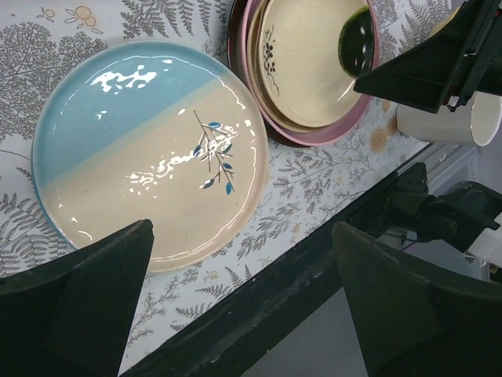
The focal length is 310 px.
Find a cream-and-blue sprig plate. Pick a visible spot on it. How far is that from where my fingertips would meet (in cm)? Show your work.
Where the fingertips would meet: at (242, 228), depth ≈ 14.9 cm
Cream-and-blue sprig plate: at (149, 157), depth ≈ 27.4 cm
Ahead = object depth − fingertip depth = 27.4 − 14.9 = 12.5 cm
Right of the fingertips ≈ -8.4 cm
Down from the fingertips ≈ -4.8 cm
Distance = √(ahead² + right² + down²) = √(12.5² + (-8.4)² + (-4.8)²) = 15.8 cm
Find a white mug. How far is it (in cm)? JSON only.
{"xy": [439, 122], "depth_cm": 41.5}
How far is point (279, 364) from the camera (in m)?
0.45
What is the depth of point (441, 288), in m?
0.07
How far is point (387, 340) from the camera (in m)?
0.09
